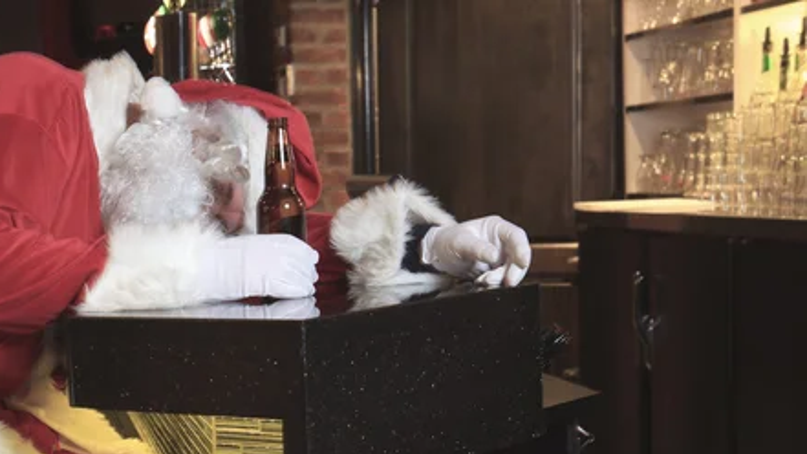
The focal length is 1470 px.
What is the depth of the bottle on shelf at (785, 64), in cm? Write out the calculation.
Endpoints: (785, 38), (784, 90)
True size: about 15.1 cm
Apparent size = sqrt((785 - 784)^2 + (90 - 38)^2) = 52 px
Distance from the camera = focal length * true size / apparent size = 1470 * 15.1 / 52 = 426.9 cm
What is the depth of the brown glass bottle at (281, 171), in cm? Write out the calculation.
Endpoints: (281, 117), (281, 233)
True size: about 16.6 cm
Apparent size = 233 - 117 = 116 px
Distance from the camera = focal length * true size / apparent size = 1470 * 16.6 / 116 = 210.4 cm
